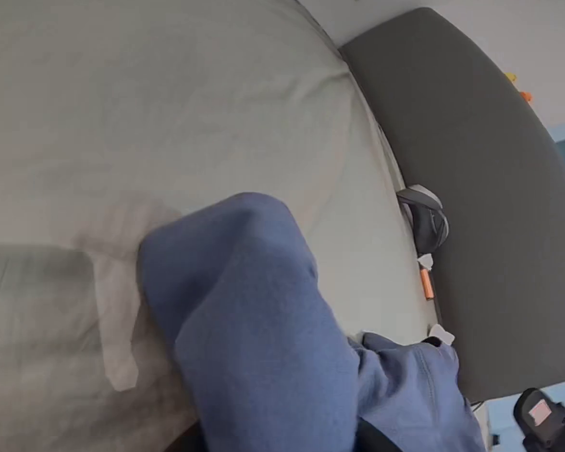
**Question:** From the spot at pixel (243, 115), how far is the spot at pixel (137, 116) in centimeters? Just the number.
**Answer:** 9.4

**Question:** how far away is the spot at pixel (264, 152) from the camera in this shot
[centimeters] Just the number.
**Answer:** 20.2

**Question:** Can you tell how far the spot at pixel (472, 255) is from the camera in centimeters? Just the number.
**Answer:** 57.1

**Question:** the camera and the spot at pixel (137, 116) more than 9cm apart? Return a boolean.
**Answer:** true

